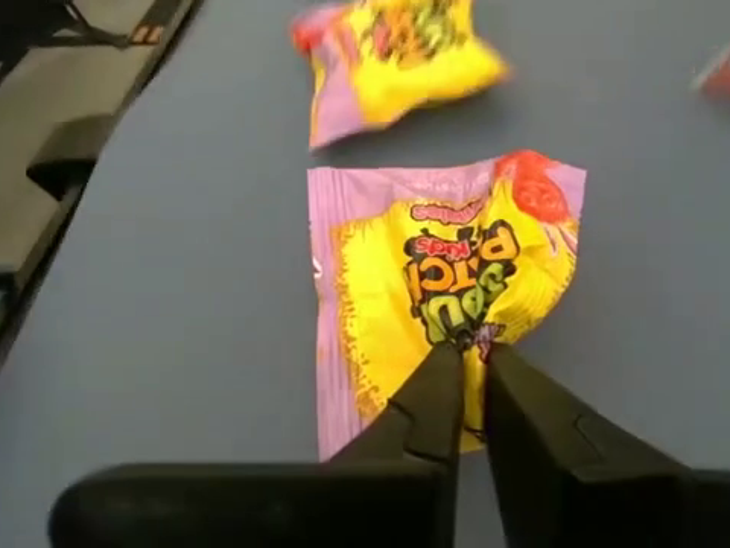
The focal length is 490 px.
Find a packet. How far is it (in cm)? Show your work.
Pixel: (446, 242)
Edges: (319, 308), (556, 298)
Size in pixels = sqrt((556 - 319)^2 + (308 - 298)^2) = 237 px
True size ≈ 5.8 cm
Depth = focal length * true size / size in pixels = 490 * 5.8 / 237 = 12.0 cm
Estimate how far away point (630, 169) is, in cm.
16.0
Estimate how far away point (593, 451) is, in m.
0.062
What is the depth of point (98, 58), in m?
1.468
